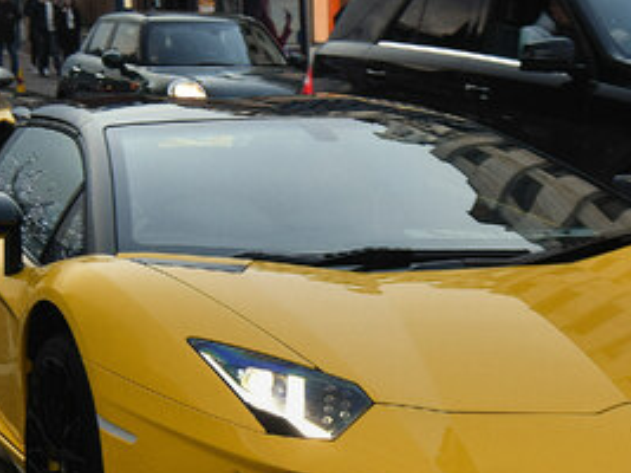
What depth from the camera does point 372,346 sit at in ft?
12.9

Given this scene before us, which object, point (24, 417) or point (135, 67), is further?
point (135, 67)

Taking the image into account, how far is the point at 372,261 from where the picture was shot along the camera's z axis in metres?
4.47

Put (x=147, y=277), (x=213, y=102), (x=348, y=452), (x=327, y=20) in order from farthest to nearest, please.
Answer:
(x=327, y=20) → (x=213, y=102) → (x=147, y=277) → (x=348, y=452)

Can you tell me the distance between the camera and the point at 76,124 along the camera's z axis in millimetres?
5306

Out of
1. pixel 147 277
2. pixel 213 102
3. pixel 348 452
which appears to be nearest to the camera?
pixel 348 452

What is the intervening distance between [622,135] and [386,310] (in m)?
4.82

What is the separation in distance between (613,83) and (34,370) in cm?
496

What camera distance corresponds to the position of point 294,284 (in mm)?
4234

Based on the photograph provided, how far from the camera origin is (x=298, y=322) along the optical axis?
401 centimetres

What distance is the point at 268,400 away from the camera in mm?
3767

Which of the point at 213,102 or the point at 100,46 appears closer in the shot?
the point at 213,102

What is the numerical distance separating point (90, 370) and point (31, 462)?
53 cm

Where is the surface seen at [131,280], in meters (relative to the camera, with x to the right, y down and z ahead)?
(-0.45, 0.11, 4.30)

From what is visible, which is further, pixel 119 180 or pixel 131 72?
pixel 131 72

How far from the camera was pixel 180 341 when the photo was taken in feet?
13.0

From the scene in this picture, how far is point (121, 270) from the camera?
4376mm

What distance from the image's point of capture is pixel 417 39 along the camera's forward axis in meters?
10.7

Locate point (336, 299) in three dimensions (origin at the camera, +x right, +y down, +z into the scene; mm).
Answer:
(51, 150, 4148)

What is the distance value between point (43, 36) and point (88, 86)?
15896 millimetres

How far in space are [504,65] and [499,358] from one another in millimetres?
6010

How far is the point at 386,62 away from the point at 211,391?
7256 mm

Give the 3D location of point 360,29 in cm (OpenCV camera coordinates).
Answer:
(29, -135, 1139)
